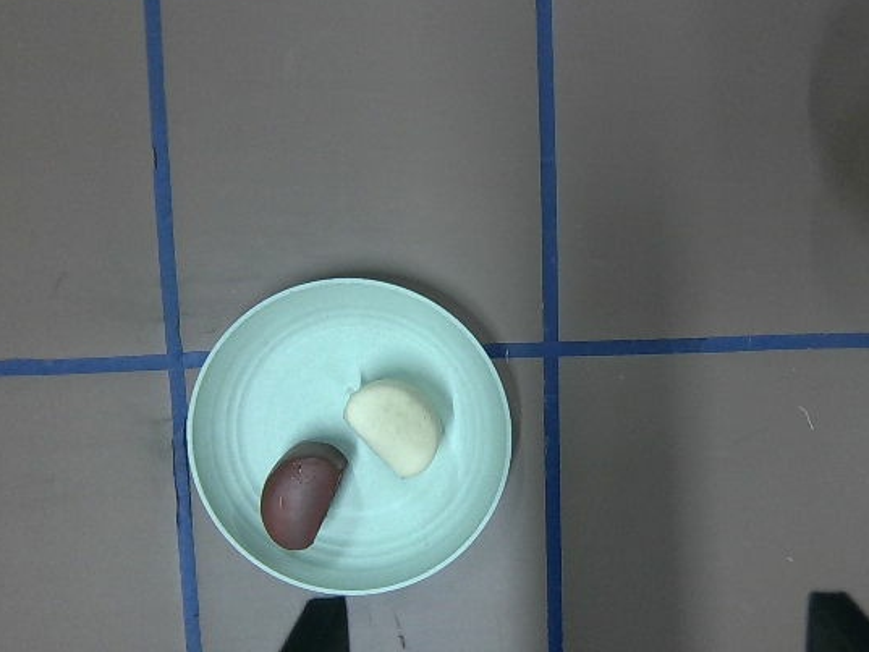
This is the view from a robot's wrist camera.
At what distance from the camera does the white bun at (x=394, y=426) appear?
0.447 meters.
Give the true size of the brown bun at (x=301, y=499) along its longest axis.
0.064 meters.
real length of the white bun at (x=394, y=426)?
0.062 meters.
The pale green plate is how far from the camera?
0.483 meters.
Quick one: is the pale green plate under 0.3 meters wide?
Yep.
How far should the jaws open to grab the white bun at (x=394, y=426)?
0.042 meters.
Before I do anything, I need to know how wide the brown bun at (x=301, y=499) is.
0.041 meters.
